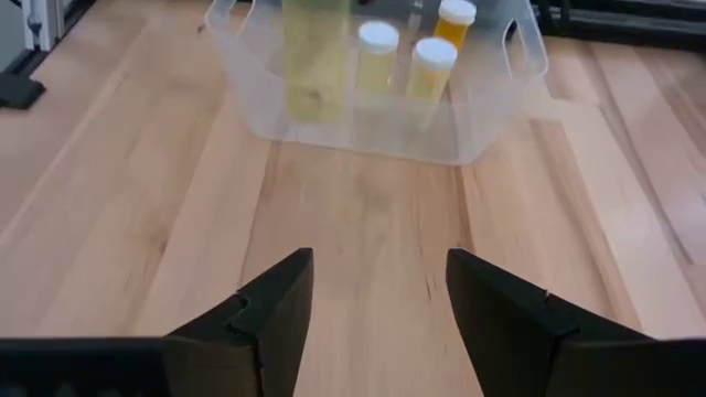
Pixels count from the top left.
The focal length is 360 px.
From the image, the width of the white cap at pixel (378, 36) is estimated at 0.026 metres.
